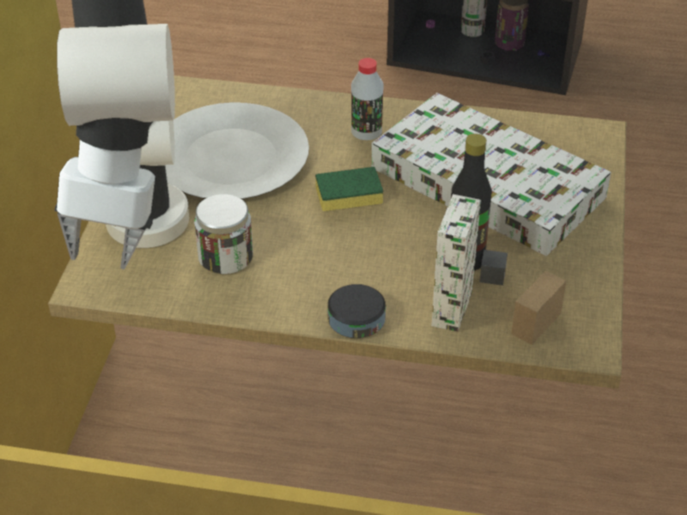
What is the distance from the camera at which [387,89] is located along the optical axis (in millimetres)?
3564

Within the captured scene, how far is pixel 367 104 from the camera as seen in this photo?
2.119 metres

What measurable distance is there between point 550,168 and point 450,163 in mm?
161

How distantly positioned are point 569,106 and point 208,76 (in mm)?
1027

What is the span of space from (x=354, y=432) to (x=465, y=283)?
3.033ft

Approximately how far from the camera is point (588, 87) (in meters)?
3.569

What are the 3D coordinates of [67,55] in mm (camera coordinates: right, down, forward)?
(-278, -204, 1268)

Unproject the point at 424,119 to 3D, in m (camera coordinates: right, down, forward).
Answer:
(0.137, -0.232, 2.122)

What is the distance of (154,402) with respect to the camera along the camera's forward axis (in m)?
2.716

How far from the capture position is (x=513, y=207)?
1956mm

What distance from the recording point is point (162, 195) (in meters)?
1.950

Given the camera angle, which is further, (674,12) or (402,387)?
(674,12)

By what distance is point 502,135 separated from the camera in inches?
82.30

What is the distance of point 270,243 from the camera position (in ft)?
6.485

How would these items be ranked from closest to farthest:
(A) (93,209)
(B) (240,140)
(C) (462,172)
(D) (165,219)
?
(A) (93,209) < (C) (462,172) < (D) (165,219) < (B) (240,140)

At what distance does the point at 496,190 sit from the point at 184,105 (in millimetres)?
609

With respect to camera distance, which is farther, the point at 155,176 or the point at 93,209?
the point at 155,176
